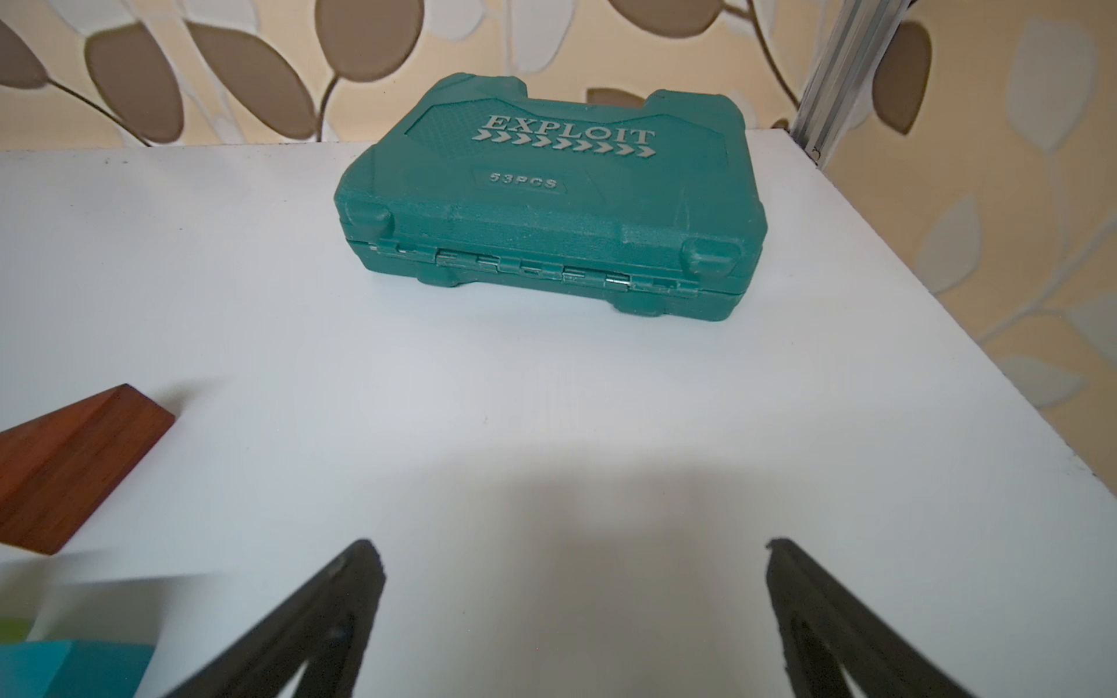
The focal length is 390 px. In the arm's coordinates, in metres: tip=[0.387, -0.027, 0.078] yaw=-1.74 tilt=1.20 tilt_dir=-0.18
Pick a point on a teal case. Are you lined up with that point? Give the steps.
Teal case: at (543, 198)
Where the gripper would land if it went straight down: (567, 620)
Gap right in the image ≈ -0.015 m
Gap up in the image ≈ 0.178 m
Image right, in the arm's axes = (cos(yaw), sin(yaw)) = (cos(-1.74), sin(-1.74)) = (-0.168, -0.986)
Image up, in the arm's axes = (-sin(yaw), cos(yaw)) = (0.986, -0.168)
Move = gap right · image right + gap up · image up = -0.015 · (-0.168, -0.986) + 0.178 · (0.986, -0.168) = (0.178, -0.015) m
Goal = tip + move = (0.387, -0.027) + (0.178, -0.015) = (0.565, -0.042) m
Length of the move = √(0.178² + (-0.015)²) = 0.179 m
Lined up (within 0.02 m)? 0.179 ≥ 0.02, so no
